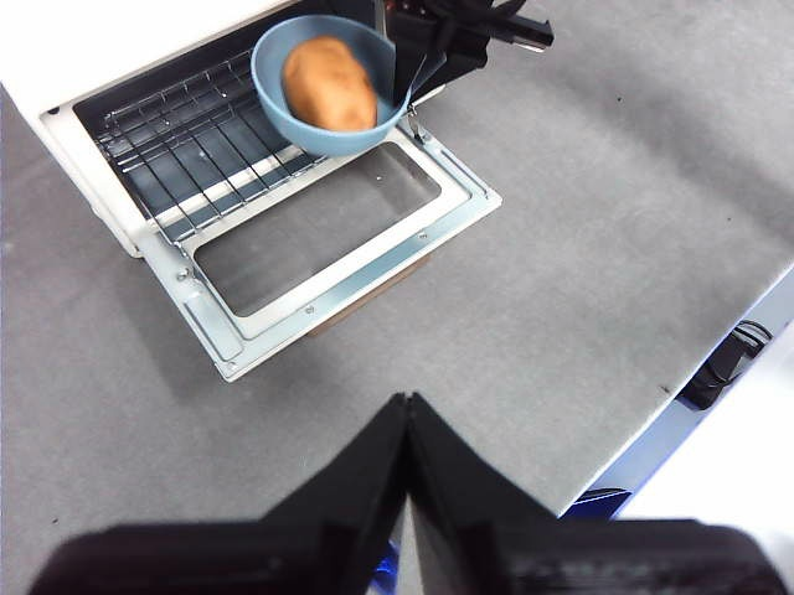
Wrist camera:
How far from the orange-brown potato near x=329, y=92 is the blue bowl near x=374, y=50?
Answer: The real-world distance between the blue bowl near x=374, y=50 and the orange-brown potato near x=329, y=92 is approximately 0.070 m.
how wide would u say the orange-brown potato near x=329, y=92 is
Answer: The width across the orange-brown potato near x=329, y=92 works out to 0.071 m.
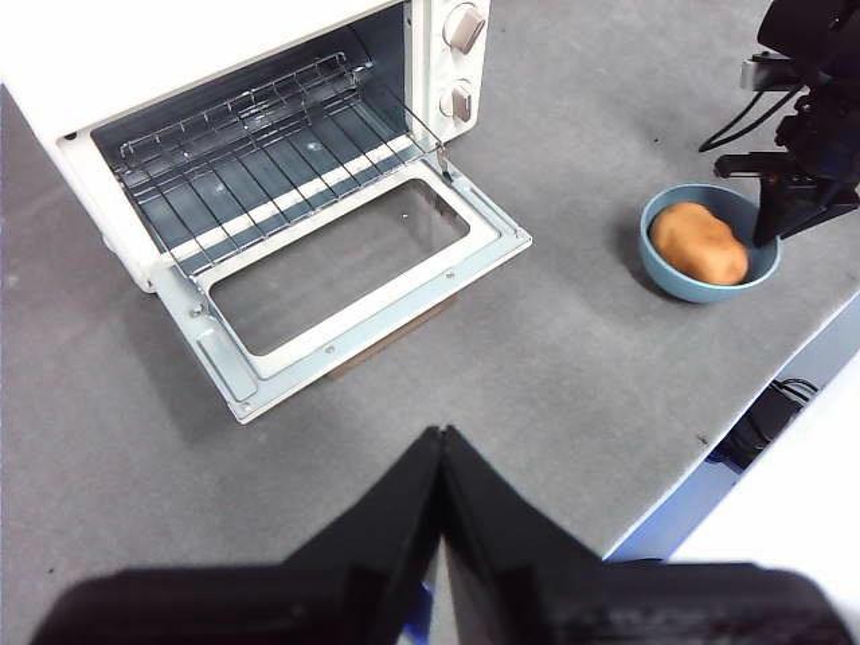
How far from the blue bowl near x=723, y=202 is the orange-brown potato near x=694, y=241?
Answer: The real-world distance between the orange-brown potato near x=694, y=241 and the blue bowl near x=723, y=202 is approximately 0.066 m.
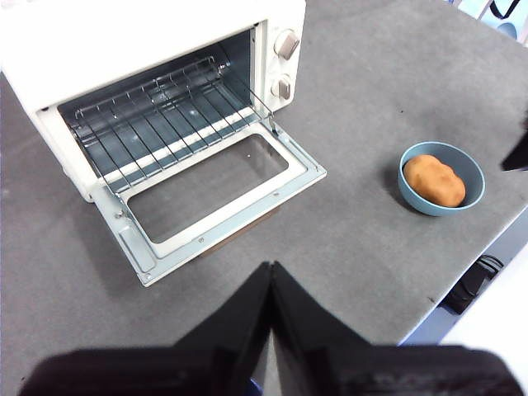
How far from the blue bowl near x=451, y=156 is the potato near x=435, y=181?
Answer: The real-world distance between the potato near x=435, y=181 and the blue bowl near x=451, y=156 is approximately 0.068 m.
